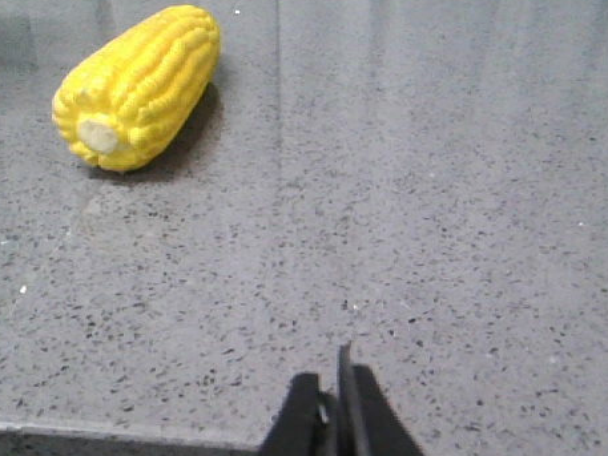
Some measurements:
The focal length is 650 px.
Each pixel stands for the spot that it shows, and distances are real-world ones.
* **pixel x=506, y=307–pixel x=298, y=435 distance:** 15.5 centimetres
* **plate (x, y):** not in frame
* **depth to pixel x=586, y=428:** 18.2 centimetres
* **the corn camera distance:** 29.1 centimetres
